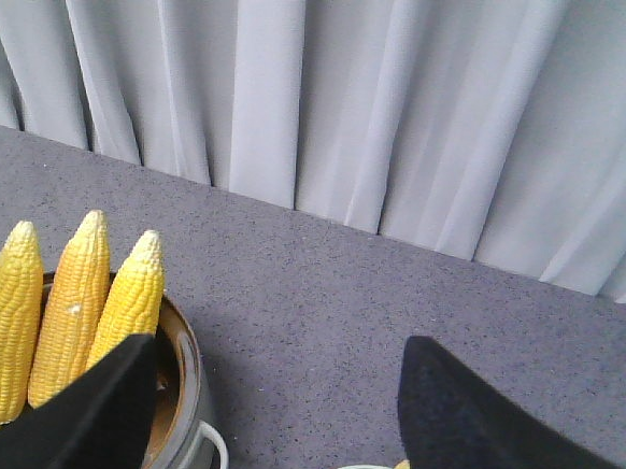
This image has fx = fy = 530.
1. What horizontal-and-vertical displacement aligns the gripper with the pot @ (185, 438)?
left 2.6 in, then down 7.9 in
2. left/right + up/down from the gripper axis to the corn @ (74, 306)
left 6.6 in, then down 5.5 in
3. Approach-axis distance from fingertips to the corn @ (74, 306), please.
11.7 in
